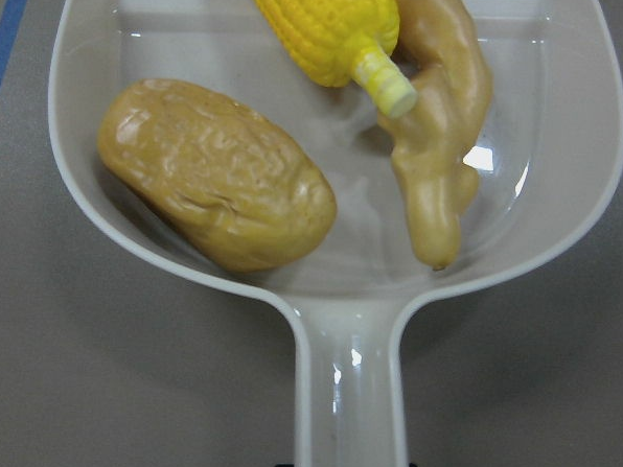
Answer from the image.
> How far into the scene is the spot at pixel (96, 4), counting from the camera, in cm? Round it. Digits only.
22
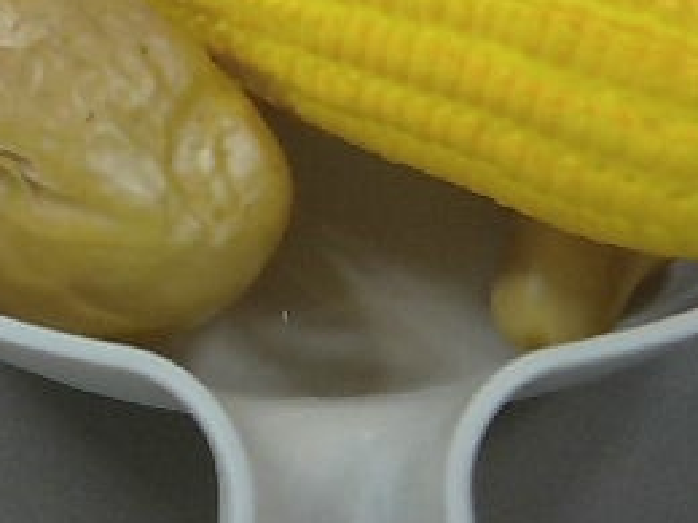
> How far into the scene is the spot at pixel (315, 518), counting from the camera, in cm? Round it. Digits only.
15
